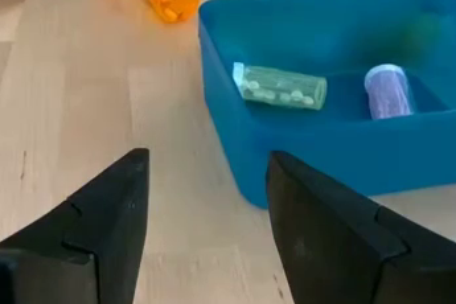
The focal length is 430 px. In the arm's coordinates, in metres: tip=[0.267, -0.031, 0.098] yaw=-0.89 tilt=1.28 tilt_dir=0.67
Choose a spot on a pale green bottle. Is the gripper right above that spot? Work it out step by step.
Pale green bottle: at (280, 86)
Spot straight below the gripper: below the picture
Gap right in the picture: about 0.066 m
Gap up in the picture: about 0.160 m
Picture right, in the arm's axes = (cos(yaw), sin(yaw)) = (cos(-0.89), sin(-0.89)) = (0.629, -0.777)
Picture up, in the arm's axes = (-sin(yaw), cos(yaw)) = (0.777, 0.629)
Move = gap right * picture right + gap up * picture up = 0.066 * (0.629, -0.777) + 0.160 * (0.777, 0.629) = (0.166, 0.049) m
Target = tip + move = (0.267, -0.031) + (0.166, 0.049) = (0.433, 0.018) m
Distance to move = sqrt(0.166^2 + 0.049^2) = 0.173 m
Lined up (within 0.02 m)? 0.173 >= 0.02, so no
